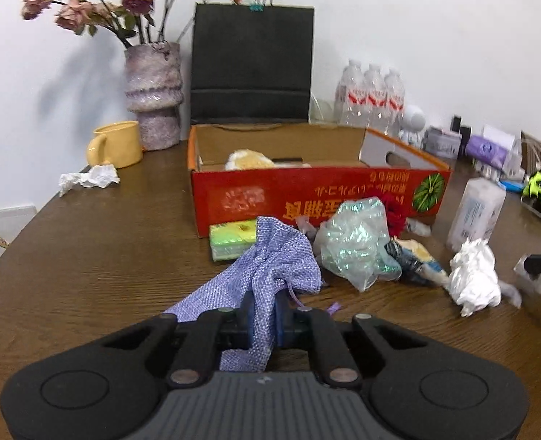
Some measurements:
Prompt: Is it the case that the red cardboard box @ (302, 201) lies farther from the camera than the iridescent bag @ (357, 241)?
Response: Yes.

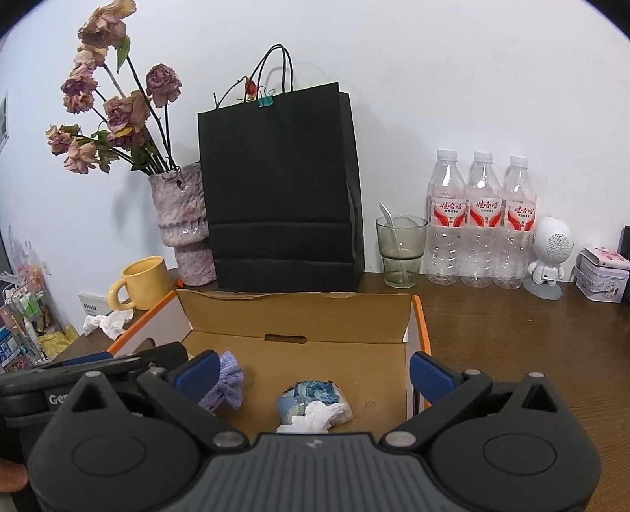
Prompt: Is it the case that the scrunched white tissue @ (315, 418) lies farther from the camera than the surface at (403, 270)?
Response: No.

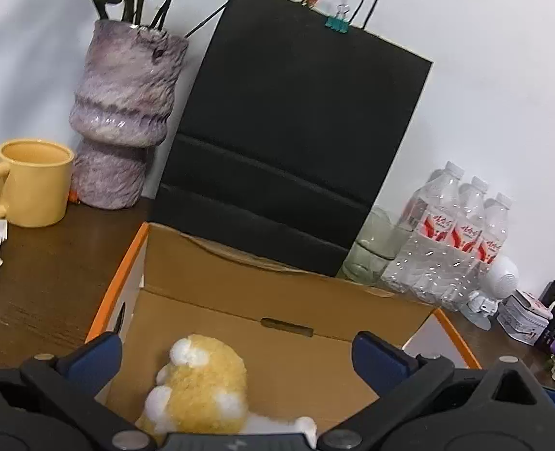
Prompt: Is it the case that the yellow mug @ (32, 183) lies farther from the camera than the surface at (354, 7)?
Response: No.

